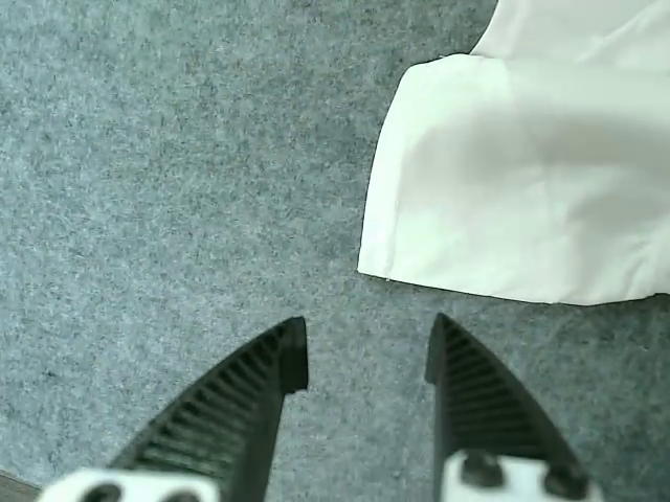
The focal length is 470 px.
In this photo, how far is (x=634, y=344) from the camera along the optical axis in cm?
21.5

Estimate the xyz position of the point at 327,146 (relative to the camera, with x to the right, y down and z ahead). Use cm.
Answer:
(0.0, -4.6, 21.7)

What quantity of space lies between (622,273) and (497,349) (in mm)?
63

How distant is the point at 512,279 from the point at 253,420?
0.16 metres

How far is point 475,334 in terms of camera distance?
8.73 inches

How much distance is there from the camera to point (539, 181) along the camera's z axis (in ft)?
0.68

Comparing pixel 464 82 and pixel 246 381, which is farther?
pixel 464 82

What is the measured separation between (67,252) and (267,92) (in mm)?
129

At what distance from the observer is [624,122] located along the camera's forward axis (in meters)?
0.20

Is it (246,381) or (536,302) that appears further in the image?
(536,302)

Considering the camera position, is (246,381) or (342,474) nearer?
(246,381)

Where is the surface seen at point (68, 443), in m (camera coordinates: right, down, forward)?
(-0.142, 0.109, 0.263)

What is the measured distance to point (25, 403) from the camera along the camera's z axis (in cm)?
26.2

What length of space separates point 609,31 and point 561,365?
5.71 inches

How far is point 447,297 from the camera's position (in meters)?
0.22

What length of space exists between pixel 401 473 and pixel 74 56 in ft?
0.82

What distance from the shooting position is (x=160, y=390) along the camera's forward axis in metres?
0.25

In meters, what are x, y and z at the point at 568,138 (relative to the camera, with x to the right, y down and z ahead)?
(0.103, -0.046, 0.203)

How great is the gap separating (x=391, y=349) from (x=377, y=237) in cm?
5.4

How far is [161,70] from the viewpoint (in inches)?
8.47

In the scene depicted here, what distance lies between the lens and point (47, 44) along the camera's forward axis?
216 mm
